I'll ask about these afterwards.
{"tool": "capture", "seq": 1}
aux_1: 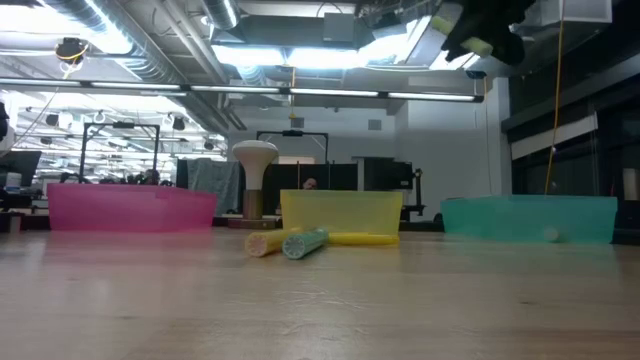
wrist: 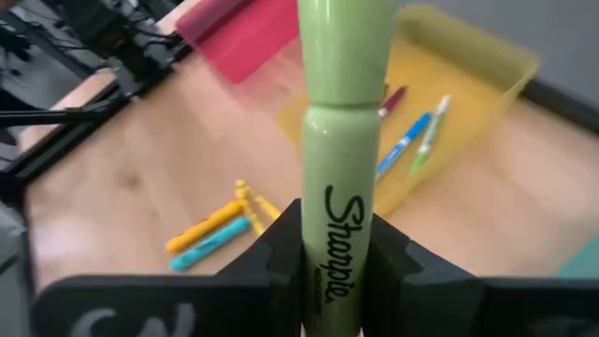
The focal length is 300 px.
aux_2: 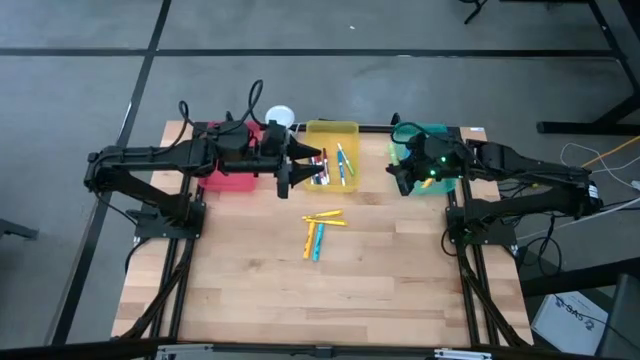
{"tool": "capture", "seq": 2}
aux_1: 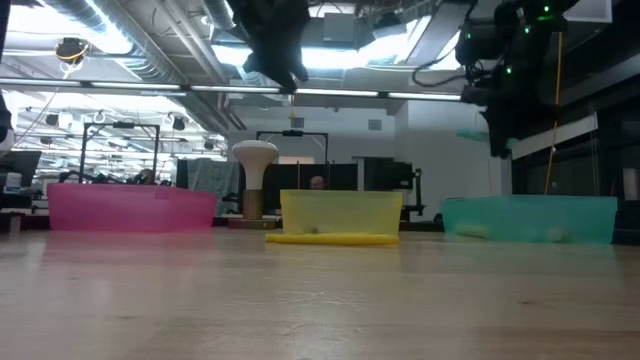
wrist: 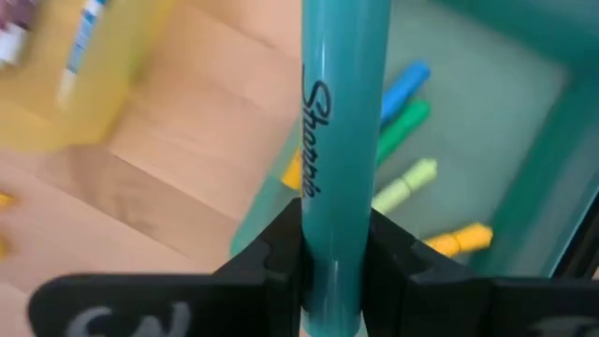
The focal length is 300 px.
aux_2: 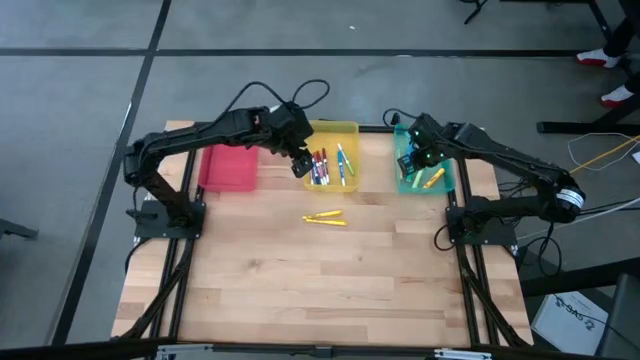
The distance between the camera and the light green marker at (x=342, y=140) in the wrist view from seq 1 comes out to 63 mm.
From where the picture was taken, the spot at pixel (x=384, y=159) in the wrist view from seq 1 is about 383 mm away.
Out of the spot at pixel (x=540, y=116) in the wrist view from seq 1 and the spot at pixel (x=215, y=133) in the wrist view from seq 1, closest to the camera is the spot at pixel (x=540, y=116) in the wrist view from seq 1.
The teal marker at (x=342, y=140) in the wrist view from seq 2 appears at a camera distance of 66 mm.
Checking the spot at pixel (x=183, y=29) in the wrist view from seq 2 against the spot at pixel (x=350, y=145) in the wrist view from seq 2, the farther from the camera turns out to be the spot at pixel (x=183, y=29) in the wrist view from seq 2.
